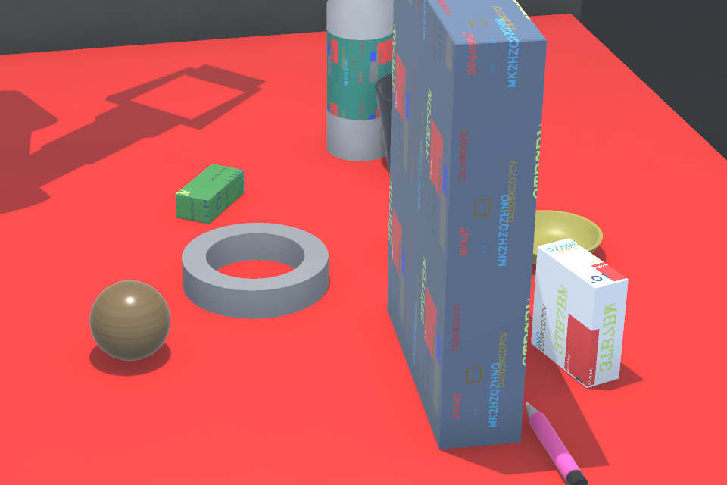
Q: depth of the marker at (555, 447)
Roughly is fine.
A: 1.08 m
Q: Which is closer: point (138, 340), point (626, 122)?
A: point (138, 340)
Q: what is distance between the marker at (555, 447) and point (186, 280)
Roughly is fine.
A: 0.34 m
Q: What's farther from the viewpoint: point (186, 280) or point (458, 1)?
A: point (186, 280)
Q: How far into the scene is the box at (464, 209), counting from the camera? Roughly is fine.
A: 1.01 m
Q: Report the depth value at point (546, 239). Roughly is fine.
A: 1.36 m
